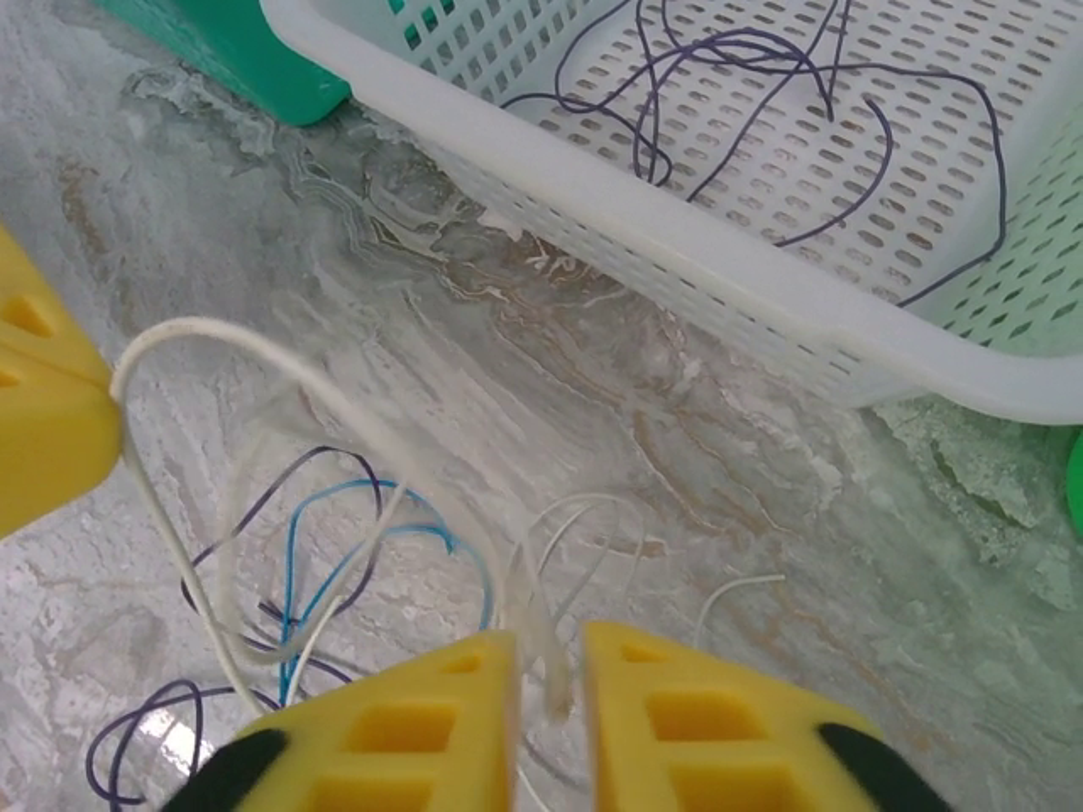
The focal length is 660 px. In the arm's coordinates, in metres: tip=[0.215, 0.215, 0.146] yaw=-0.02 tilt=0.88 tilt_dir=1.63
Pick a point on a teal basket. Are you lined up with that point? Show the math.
Teal basket: pixel (224, 38)
Where the gripper would land, going straight down: (591, 686)
Error right in the image: about -0.119 m
Error up in the image: about 0.219 m
Image right, in the arm's axes = (cos(yaw), sin(yaw)) = (cos(-0.02), sin(-0.02)) = (1.000, -0.020)
Image up, in the arm's axes = (-sin(yaw), cos(yaw)) = (0.020, 1.000)
Move = error right * image right + error up * image up = -0.119 * (1.000, -0.020) + 0.219 * (0.020, 1.000) = (-0.115, 0.221) m
Target = tip + move = (0.215, 0.215) + (-0.115, 0.221) = (0.100, 0.436) m
Distance to move = sqrt((-0.115)^2 + 0.221^2) = 0.249 m
Lined up (within 0.02 m)? 0.249 >= 0.02, so no
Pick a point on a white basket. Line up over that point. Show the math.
White basket: pixel (806, 308)
Where the gripper would land, going straight down: (591, 686)
Error right in the image: about 0.053 m
Error up in the image: about 0.069 m
Image right, in the arm's axes = (cos(yaw), sin(yaw)) = (cos(-0.02), sin(-0.02)) = (1.000, -0.020)
Image up, in the arm's axes = (-sin(yaw), cos(yaw)) = (0.020, 1.000)
Move = error right * image right + error up * image up = 0.053 * (1.000, -0.020) + 0.069 * (0.020, 1.000) = (0.054, 0.068) m
Target = tip + move = (0.215, 0.215) + (0.054, 0.068) = (0.269, 0.283) m
Distance to move = sqrt(0.054^2 + 0.068^2) = 0.087 m
Lined up before moving (within 0.02 m)? 0.087 >= 0.02, so no
